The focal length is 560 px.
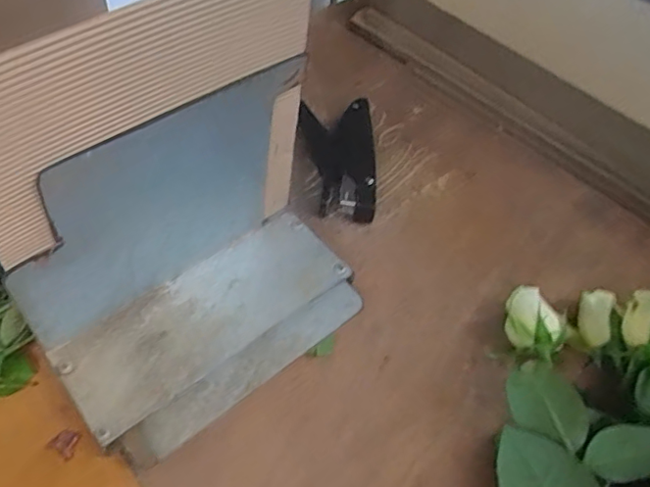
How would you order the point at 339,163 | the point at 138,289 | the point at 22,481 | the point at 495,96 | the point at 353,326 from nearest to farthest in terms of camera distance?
the point at 22,481 < the point at 138,289 < the point at 353,326 < the point at 339,163 < the point at 495,96

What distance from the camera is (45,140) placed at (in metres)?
0.256

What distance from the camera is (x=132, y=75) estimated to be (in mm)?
268

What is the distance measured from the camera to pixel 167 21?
10.45 inches

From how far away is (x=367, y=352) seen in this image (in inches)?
16.99

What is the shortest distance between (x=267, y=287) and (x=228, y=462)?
125mm

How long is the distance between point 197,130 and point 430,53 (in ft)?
1.317

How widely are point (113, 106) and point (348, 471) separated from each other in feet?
0.885

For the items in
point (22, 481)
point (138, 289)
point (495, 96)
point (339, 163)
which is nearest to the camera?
point (22, 481)

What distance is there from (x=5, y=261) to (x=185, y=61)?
0.480 feet

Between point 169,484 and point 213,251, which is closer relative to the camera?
point 169,484

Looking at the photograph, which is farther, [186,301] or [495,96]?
[495,96]

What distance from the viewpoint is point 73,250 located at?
31.8 cm

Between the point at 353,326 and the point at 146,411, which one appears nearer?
the point at 146,411

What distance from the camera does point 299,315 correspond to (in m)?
0.417

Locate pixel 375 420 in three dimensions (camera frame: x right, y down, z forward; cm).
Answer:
(3.5, 12.4, 39.8)

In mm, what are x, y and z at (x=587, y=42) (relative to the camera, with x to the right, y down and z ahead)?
(303, -234, 682)

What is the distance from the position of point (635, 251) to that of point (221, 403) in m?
0.400

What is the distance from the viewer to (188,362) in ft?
1.239

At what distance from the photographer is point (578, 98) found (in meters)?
0.562

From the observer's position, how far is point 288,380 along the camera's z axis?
406 millimetres

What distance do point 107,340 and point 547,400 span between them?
29.4 cm

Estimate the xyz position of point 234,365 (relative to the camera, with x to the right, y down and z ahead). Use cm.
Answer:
(-6.4, 8.7, 39.2)
